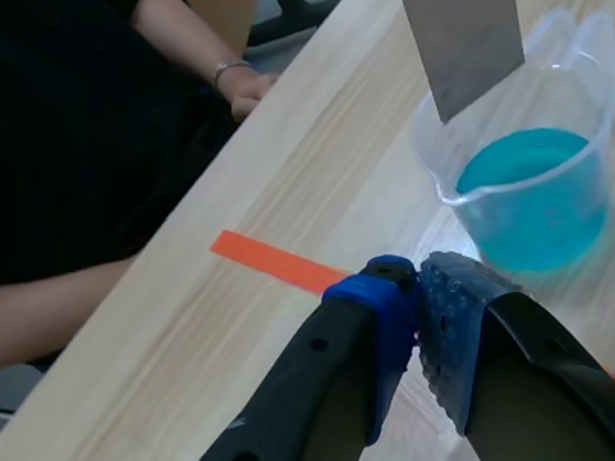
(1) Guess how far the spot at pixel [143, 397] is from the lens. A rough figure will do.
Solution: Approximately 0.39 m.
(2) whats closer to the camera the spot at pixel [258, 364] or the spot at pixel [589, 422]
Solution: The spot at pixel [589, 422].
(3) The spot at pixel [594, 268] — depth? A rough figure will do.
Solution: Approximately 0.30 m.
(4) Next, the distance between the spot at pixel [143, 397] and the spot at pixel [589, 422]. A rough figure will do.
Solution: Approximately 0.36 m.
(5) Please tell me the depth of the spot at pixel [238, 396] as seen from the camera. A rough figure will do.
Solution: Approximately 0.35 m.
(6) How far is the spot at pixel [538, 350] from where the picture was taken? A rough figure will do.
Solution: Approximately 0.08 m.
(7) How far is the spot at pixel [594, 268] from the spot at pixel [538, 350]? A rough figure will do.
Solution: Approximately 0.24 m.
